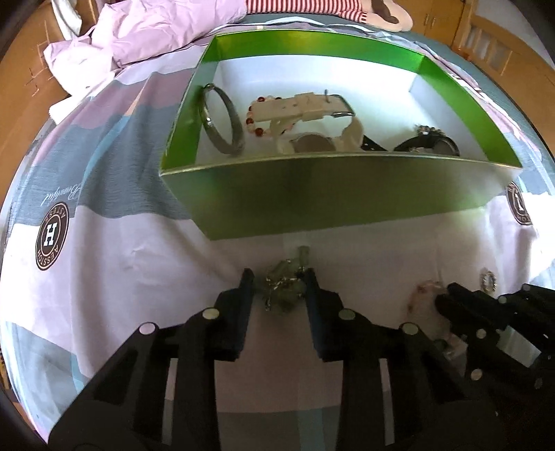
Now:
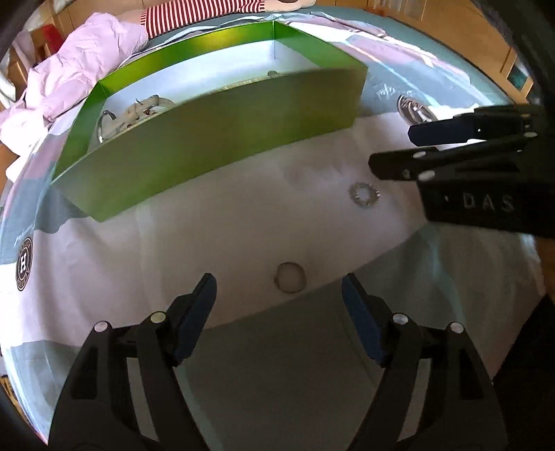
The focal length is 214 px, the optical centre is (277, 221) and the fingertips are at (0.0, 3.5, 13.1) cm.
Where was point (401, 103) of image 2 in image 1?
[508, 186]
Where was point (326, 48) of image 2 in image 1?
[483, 118]
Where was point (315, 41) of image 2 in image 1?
[472, 103]
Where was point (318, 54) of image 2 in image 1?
[474, 120]
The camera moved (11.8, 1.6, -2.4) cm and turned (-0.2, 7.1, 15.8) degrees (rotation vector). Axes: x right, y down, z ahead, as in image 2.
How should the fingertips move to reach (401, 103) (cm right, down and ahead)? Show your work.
Same point in image 1: (508, 186)
Lens distortion: too large to triangulate
Depth by eye: about 22.0 cm
Right of the camera: about 16.6 cm
Down from the camera: about -15.8 cm
Offset = (right, down, depth) - fingertips = (16.6, -15.8, 22.0) - (0.0, 3.5, 13.1) = (16.6, -19.3, 8.9) cm
Between the fingers? no
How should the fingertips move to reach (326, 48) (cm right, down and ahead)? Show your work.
Same point in image 1: (483, 118)
Lens distortion: too large to triangulate
Depth by eye: about 16.0 cm
Right of the camera: about 5.0 cm
Down from the camera: about -17.5 cm
Offset = (right, down, depth) - fingertips = (5.0, -17.5, 16.0) - (0.0, 3.5, 13.1) = (5.0, -21.0, 2.9) cm
Between the fingers? no
